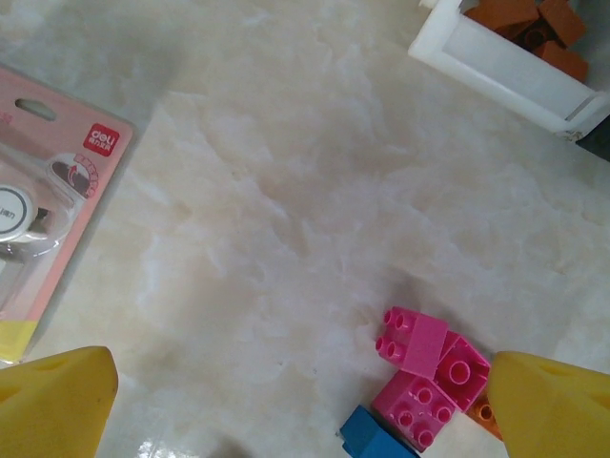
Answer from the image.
Fill the blank with right or left so the sentence is correct for the camera view: 'The gripper is not to the ___ of the pink-backed blister packet located at (62, 147).'

Left

With image rows numbered from the top starting at zero, is the row number of the orange-brown brick located at (564, 59) larger than that of the pink-backed blister packet located at (62, 147)?

No

Reading this image like a line of English text, which would you reach first, the pink lego located at (412, 343) or the pink-backed blister packet located at (62, 147)?

The pink-backed blister packet

If the blue lego located at (367, 439) were moved slightly leftward in the frame, would it get farther from the orange-brown brick located at (564, 59) in the image?

Yes

If you slide a card upward over the picture from the bottom, which of the orange-brown brick located at (564, 59) or the blue lego located at (367, 439) disappears sooner?

The blue lego

